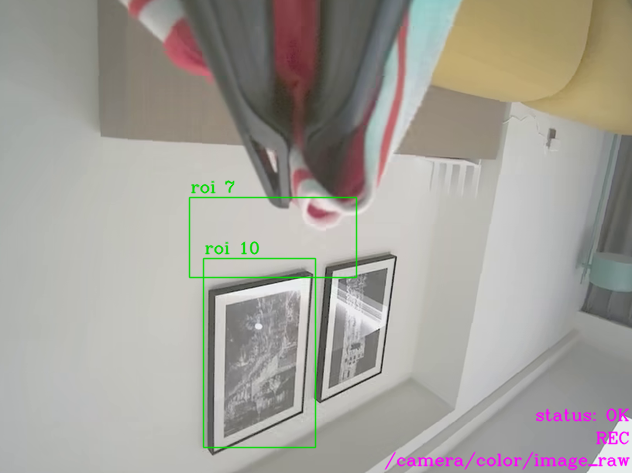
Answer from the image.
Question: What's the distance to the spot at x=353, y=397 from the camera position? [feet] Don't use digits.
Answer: six feet

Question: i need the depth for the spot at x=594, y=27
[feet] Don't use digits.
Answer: four feet

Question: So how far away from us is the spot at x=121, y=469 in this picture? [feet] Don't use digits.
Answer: four feet

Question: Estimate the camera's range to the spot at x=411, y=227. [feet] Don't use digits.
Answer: six feet

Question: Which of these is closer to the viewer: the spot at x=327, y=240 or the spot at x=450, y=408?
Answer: the spot at x=327, y=240

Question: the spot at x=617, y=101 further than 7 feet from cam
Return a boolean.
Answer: false

